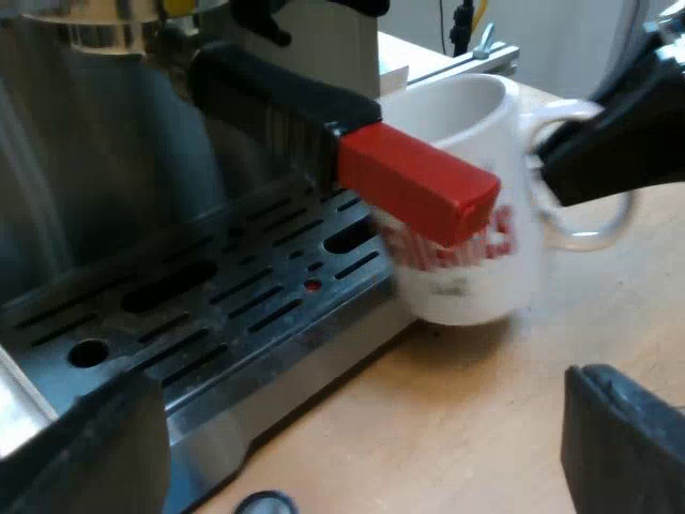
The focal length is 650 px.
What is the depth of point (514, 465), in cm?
33.7
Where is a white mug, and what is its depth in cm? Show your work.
Location: (472, 283)
Endpoints: (461, 75), (532, 291)
Span in the image = √((532 - 461)² + (291 - 75)²) = 227 px
Real span ≈ 11.5 cm
Distance = focal length × real span / span in the image = 650 × 11.5 / 227 = 32.9 cm
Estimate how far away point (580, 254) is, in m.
0.48
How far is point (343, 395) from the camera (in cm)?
36.9
